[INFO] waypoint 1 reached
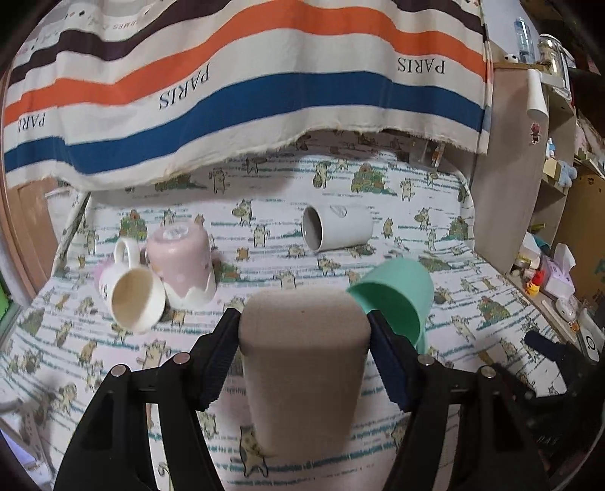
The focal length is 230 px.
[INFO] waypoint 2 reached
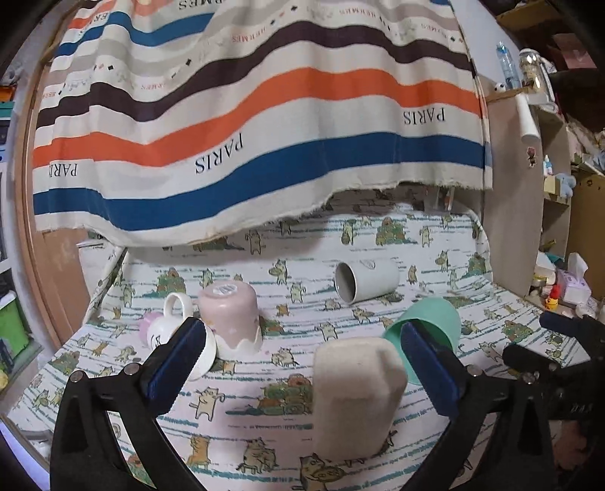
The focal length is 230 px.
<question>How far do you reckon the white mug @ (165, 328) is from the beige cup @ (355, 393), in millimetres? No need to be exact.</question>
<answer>225 millimetres</answer>
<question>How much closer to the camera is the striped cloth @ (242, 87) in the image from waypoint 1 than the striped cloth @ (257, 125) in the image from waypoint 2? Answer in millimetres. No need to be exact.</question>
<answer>85 millimetres</answer>
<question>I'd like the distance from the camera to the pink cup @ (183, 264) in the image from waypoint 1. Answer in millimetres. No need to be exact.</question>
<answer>242 millimetres</answer>
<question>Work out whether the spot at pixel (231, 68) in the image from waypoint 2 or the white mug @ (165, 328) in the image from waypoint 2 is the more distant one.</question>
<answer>The spot at pixel (231, 68) in the image from waypoint 2</answer>
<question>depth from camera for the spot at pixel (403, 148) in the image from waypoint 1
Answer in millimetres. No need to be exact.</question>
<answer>563 millimetres</answer>
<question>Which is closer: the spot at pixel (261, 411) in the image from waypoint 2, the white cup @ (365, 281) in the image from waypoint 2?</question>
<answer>The spot at pixel (261, 411) in the image from waypoint 2</answer>
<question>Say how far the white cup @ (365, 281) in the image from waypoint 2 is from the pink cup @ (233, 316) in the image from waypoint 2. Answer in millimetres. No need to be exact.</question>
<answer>238 millimetres</answer>
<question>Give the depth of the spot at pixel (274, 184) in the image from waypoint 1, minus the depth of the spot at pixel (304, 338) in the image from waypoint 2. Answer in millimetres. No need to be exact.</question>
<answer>88 millimetres</answer>
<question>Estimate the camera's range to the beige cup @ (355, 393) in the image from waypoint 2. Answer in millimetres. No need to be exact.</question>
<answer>122 millimetres</answer>
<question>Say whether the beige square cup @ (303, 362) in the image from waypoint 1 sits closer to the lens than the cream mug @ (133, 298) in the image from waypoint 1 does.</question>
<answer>Yes</answer>
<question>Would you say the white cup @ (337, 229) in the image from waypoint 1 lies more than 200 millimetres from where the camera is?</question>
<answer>Yes</answer>
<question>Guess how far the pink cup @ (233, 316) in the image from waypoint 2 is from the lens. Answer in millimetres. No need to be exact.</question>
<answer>273 millimetres</answer>
